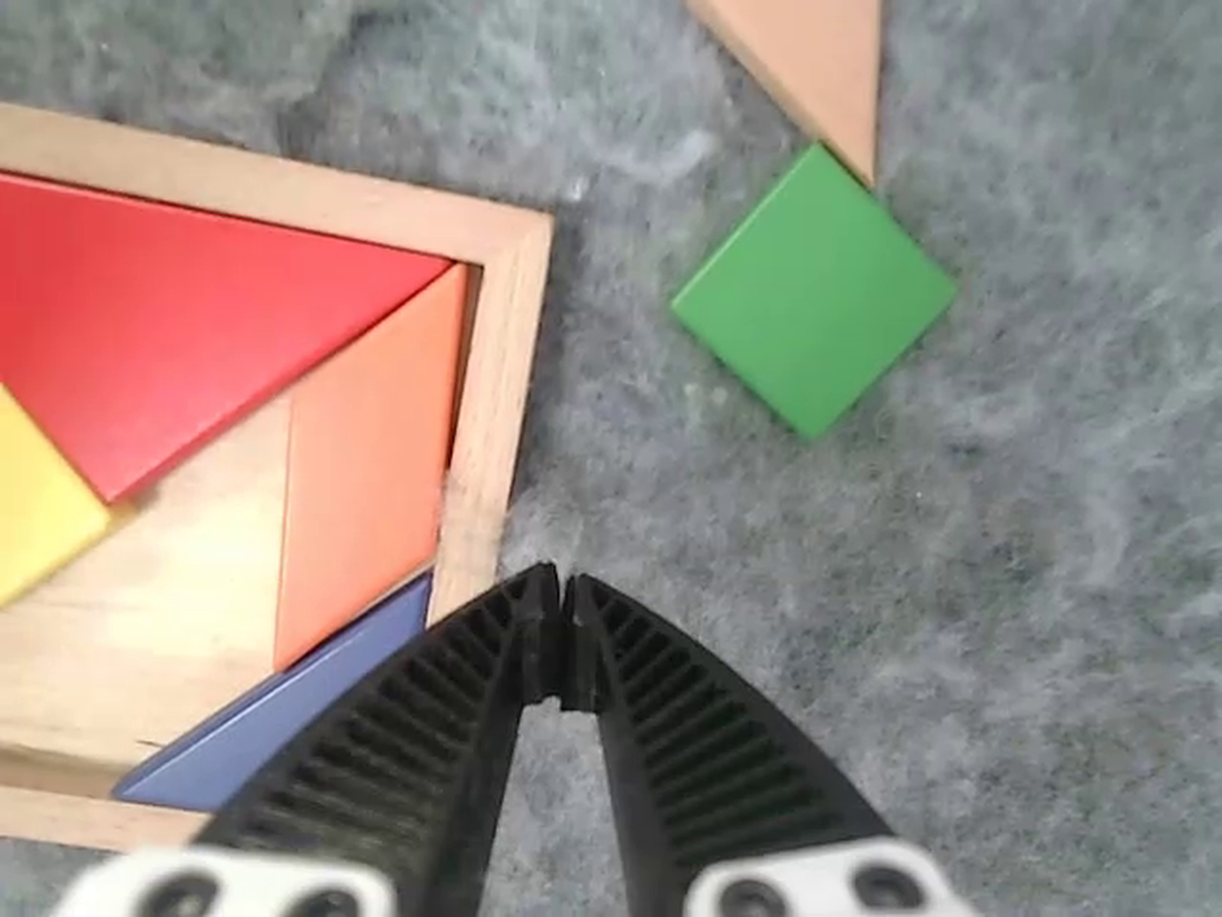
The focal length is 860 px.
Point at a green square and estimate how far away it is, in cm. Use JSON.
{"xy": [816, 287], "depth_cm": 14.5}
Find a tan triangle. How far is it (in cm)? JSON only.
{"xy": [802, 58], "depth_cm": 13.8}
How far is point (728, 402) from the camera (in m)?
0.155
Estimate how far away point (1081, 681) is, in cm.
16.8
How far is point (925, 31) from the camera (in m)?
0.147
